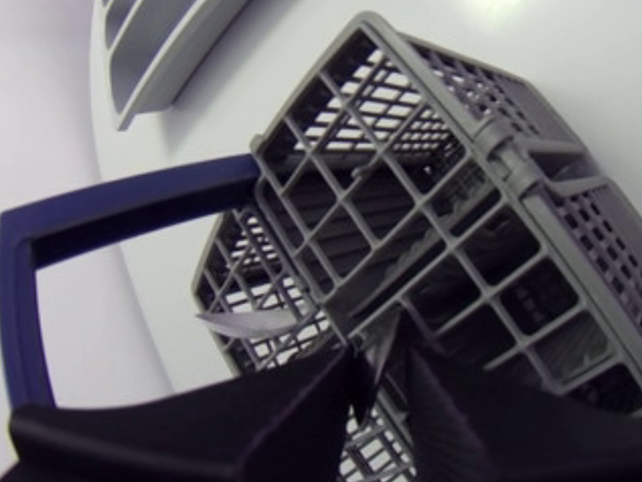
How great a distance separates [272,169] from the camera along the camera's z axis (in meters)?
0.153

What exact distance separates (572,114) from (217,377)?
413 mm

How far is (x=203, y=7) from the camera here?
29.7cm

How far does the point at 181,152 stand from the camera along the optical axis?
440 mm

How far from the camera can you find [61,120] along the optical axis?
0.664 m

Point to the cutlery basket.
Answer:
[509, 207]

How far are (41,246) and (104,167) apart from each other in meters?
0.597

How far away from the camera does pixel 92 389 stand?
0.519 metres

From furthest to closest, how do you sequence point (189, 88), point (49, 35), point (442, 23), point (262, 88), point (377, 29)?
point (49, 35) → point (189, 88) → point (262, 88) → point (442, 23) → point (377, 29)

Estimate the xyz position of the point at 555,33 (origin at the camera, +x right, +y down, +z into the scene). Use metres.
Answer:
(0.107, -0.098, 0.179)

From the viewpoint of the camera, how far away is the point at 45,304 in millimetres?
532

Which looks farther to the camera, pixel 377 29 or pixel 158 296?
pixel 158 296

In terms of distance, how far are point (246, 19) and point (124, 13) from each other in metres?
0.202

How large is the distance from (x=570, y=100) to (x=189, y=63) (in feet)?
1.040

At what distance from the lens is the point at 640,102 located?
0.157 meters

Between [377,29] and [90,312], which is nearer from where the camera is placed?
[377,29]

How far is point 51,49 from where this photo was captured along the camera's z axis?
70.3 cm

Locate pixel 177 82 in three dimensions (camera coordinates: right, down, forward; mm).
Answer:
(-138, -146, 397)
